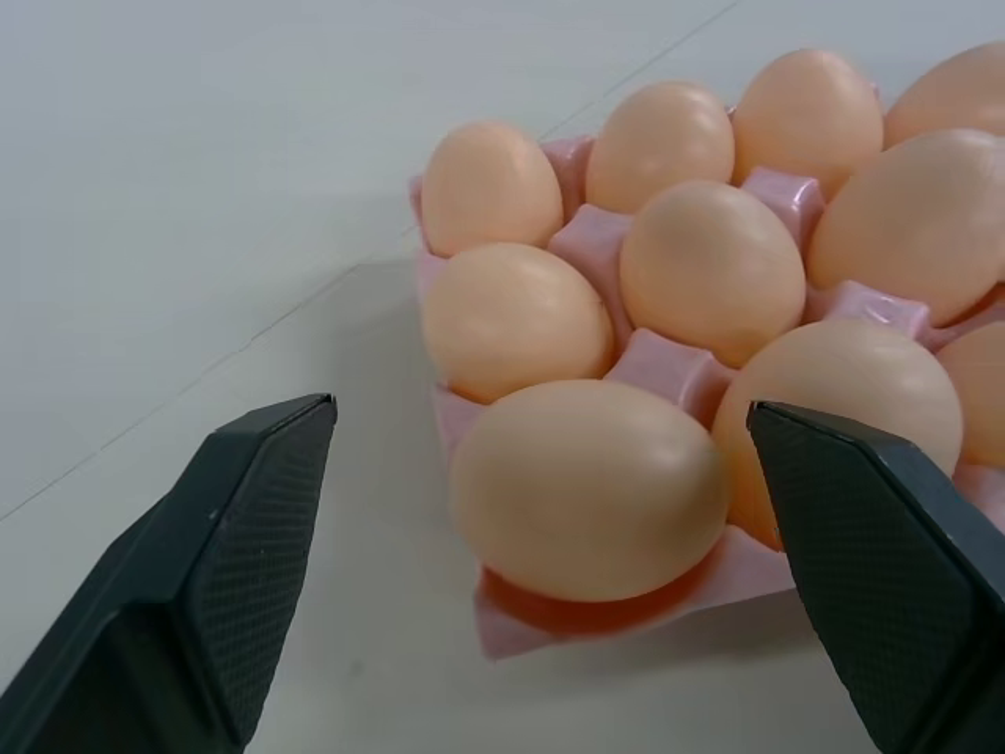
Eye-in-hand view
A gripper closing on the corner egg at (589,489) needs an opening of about 0.046 m.
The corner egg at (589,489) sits 0.094 m from the camera.
